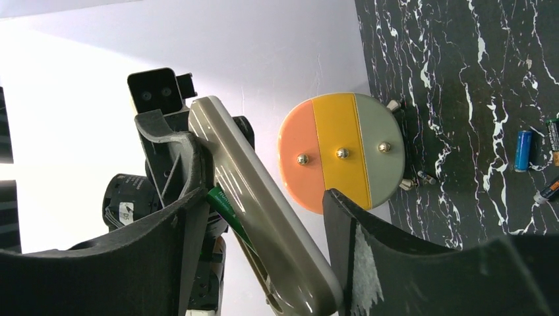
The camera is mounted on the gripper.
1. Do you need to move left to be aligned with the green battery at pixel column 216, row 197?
yes
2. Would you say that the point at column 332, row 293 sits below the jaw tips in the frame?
yes
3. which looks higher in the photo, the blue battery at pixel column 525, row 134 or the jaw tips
the blue battery at pixel column 525, row 134
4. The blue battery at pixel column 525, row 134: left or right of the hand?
right
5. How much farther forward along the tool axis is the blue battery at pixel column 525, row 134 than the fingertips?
115 millimeters
